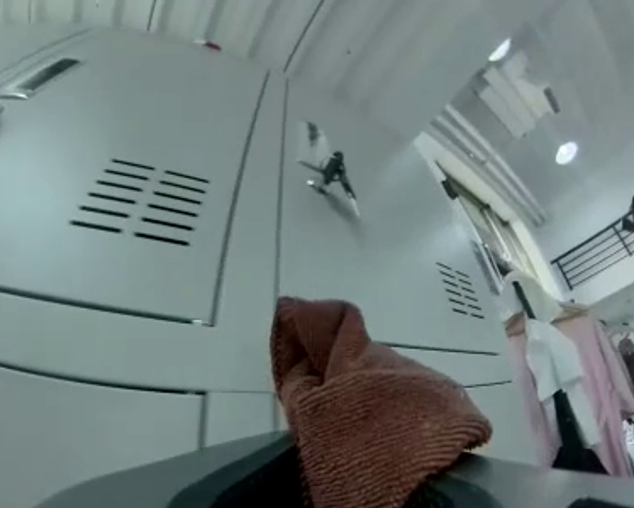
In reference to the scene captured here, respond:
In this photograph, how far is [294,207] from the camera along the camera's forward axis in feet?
0.604

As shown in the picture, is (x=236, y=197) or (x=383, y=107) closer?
(x=236, y=197)

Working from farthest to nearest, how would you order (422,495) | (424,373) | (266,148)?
1. (266,148)
2. (424,373)
3. (422,495)

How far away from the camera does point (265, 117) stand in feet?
0.825

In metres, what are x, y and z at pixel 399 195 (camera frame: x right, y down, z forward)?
(0.096, -0.071, 0.301)

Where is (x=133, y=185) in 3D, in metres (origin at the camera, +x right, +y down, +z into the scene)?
(-0.102, -0.043, 0.129)

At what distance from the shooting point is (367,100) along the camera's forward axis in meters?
1.247

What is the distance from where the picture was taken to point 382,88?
1200mm

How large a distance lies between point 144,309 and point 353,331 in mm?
89

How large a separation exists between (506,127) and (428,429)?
5333 mm

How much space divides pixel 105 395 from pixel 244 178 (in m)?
0.151

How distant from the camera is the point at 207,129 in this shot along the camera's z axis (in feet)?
0.630

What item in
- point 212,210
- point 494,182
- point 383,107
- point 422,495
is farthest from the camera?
point 494,182

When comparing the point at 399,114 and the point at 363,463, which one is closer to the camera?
the point at 363,463

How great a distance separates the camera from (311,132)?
0.920 ft

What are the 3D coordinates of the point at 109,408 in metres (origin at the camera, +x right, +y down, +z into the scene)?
(-0.075, 0.051, 0.064)

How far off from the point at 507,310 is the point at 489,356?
0.985m

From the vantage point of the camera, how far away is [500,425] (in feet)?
0.528

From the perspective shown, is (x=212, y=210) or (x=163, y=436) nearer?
(x=163, y=436)

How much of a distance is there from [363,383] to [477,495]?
5.0cm

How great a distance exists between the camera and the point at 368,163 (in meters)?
0.310

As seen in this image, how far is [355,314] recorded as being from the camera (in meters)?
0.109

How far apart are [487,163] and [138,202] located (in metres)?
5.243
